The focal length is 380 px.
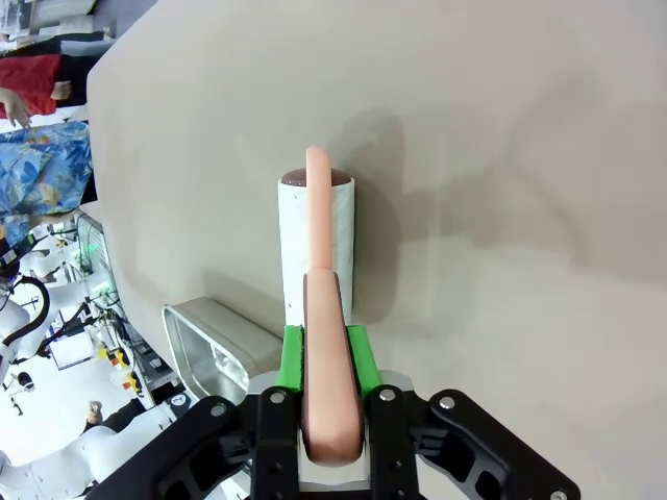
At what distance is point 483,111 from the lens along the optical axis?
16.6cm

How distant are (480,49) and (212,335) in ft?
1.00

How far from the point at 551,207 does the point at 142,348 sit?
2.05 m

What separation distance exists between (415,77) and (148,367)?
6.969 feet

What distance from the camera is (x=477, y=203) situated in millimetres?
183

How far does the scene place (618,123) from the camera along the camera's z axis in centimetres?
12.4

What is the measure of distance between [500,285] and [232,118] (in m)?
0.25

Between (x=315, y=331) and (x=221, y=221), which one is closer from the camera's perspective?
(x=315, y=331)

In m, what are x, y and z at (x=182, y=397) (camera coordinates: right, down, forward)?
(-0.360, 0.335, 0.791)

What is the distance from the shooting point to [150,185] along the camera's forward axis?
1.539 ft

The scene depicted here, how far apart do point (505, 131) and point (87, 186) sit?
4.655 feet

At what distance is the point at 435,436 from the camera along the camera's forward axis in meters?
0.10

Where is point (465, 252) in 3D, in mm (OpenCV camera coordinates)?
(70, -1, 196)

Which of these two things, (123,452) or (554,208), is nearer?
(554,208)

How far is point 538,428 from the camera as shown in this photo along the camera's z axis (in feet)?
0.62

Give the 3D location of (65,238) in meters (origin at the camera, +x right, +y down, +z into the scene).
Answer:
(-2.361, -0.147, 2.685)

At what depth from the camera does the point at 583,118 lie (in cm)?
13.4

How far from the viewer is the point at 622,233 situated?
0.14 m

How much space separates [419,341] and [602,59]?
19.3 cm

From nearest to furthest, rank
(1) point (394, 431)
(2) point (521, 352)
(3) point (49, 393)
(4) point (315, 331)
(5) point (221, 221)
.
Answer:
(1) point (394, 431) → (4) point (315, 331) → (2) point (521, 352) → (5) point (221, 221) → (3) point (49, 393)

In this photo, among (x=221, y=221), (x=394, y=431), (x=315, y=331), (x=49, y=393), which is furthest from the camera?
(x=49, y=393)

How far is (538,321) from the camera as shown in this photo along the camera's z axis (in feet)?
0.58

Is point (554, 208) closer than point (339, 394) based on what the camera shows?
No
